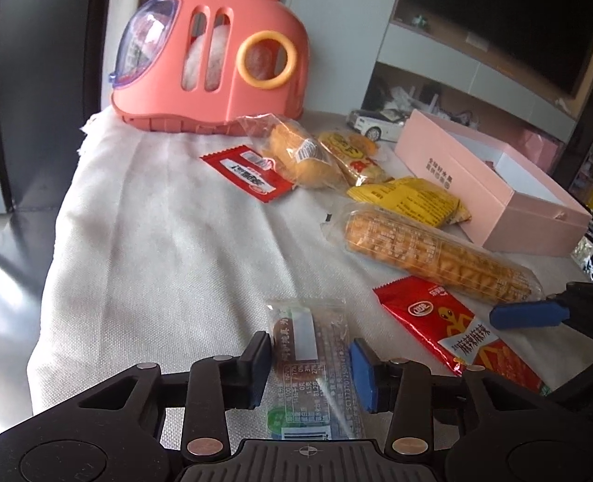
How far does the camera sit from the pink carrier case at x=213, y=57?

28.4 centimetres

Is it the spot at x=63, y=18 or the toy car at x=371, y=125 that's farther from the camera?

the spot at x=63, y=18

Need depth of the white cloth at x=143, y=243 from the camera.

20.1 centimetres

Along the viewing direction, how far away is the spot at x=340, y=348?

14.4 centimetres

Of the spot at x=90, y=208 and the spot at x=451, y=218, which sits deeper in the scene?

the spot at x=451, y=218

